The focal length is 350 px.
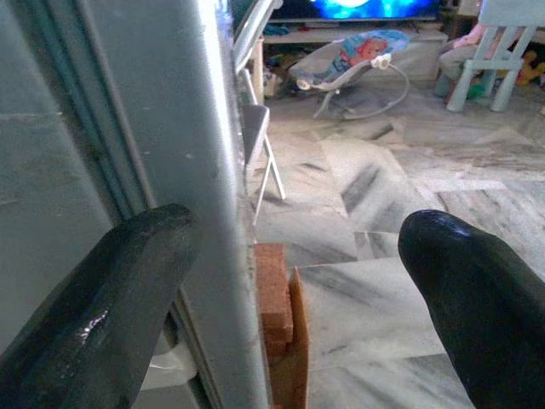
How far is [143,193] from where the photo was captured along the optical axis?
10.7 centimetres

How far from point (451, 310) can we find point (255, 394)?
0.585ft

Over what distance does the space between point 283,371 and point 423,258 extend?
84.3 centimetres

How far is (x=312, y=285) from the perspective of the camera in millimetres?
999

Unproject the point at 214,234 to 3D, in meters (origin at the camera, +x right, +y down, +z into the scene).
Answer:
(-0.021, 0.011, 0.120)

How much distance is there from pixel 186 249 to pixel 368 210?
1186mm

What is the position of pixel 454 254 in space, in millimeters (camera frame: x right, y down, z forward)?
(40, 11, 76)

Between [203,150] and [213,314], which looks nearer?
[203,150]

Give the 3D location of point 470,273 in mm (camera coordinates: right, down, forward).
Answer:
(40, 14, 71)

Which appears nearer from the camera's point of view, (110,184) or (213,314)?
(110,184)

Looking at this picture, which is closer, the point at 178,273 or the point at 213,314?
the point at 178,273

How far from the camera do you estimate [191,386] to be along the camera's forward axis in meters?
0.197

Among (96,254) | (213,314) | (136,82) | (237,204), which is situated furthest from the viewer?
(213,314)

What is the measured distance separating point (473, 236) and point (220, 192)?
0.233ft

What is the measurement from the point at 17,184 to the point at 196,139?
0.169 ft

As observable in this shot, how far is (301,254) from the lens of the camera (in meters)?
1.074

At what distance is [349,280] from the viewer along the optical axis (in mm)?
1011

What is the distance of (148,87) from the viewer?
89mm

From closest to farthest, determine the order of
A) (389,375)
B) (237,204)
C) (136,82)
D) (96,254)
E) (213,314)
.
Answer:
1. (96,254)
2. (136,82)
3. (237,204)
4. (213,314)
5. (389,375)

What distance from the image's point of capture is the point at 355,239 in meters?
1.118

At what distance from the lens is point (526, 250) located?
108.9cm

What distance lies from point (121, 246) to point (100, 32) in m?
0.051

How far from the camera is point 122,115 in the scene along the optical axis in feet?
0.303
